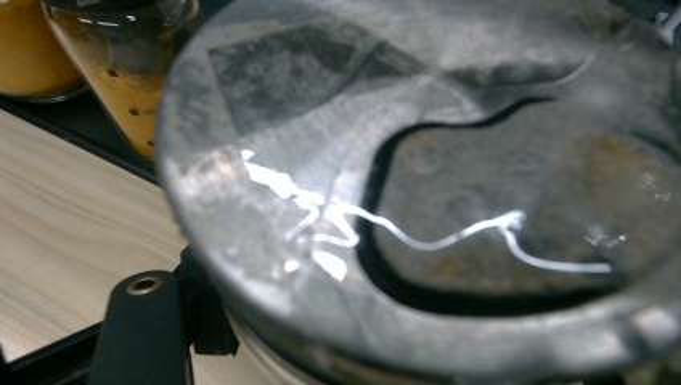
[INFO] closest between the point at [138, 108] and the point at [50, 174]: point at [138, 108]
[INFO] range to the point at [39, 336] (cm): 15.2
[INFO] the point at [130, 143]–the point at [138, 108] distance (cm): 3.5
[INFO] the point at [79, 36] camera depth (cm): 13.3
